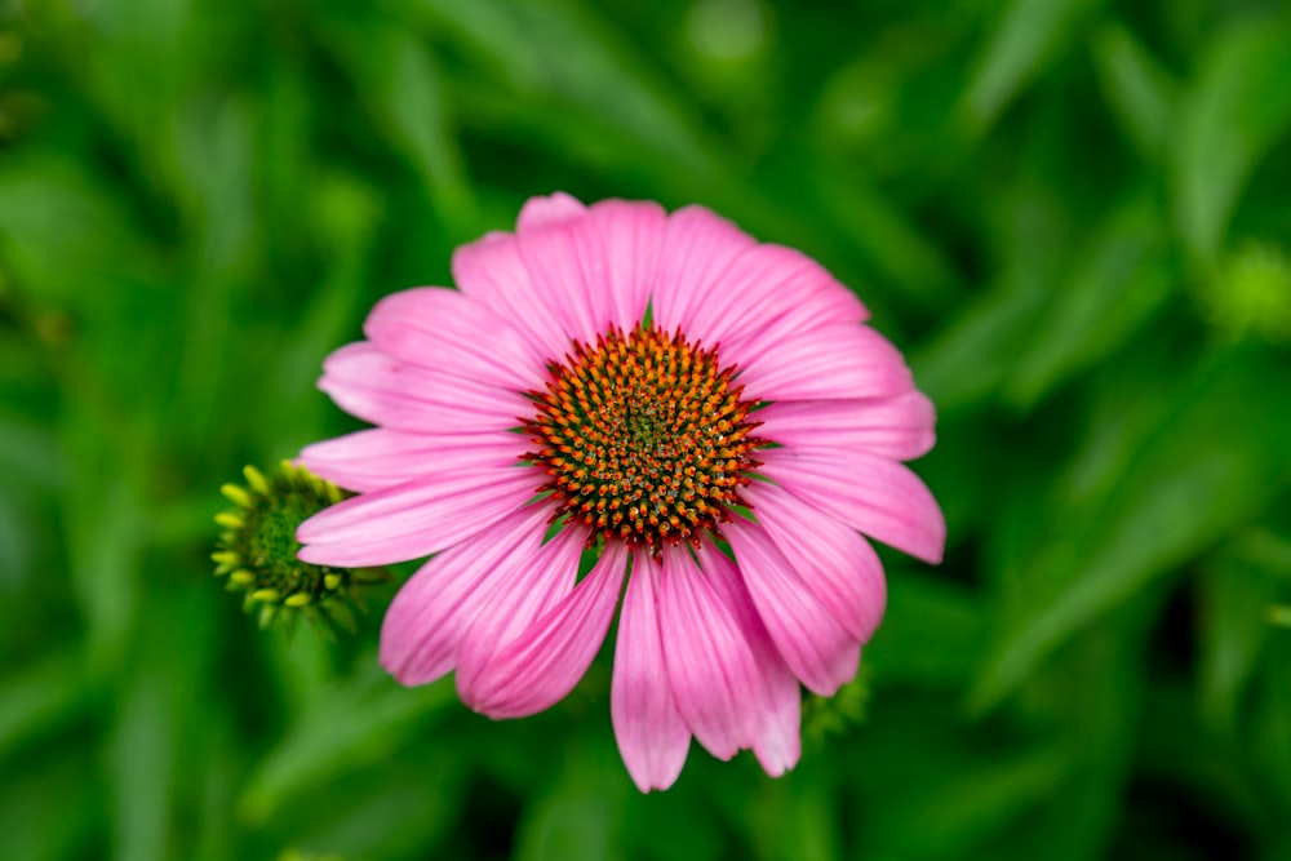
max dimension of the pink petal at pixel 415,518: 3.4 centimeters
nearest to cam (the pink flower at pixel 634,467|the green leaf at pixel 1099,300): the pink flower
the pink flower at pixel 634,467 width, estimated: 9.0 centimeters
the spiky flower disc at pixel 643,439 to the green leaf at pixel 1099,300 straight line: 11.7 centimeters
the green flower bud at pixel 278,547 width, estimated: 2.6 centimeters
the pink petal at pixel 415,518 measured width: 1.0 centimeters
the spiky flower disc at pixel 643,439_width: 3.0 centimeters
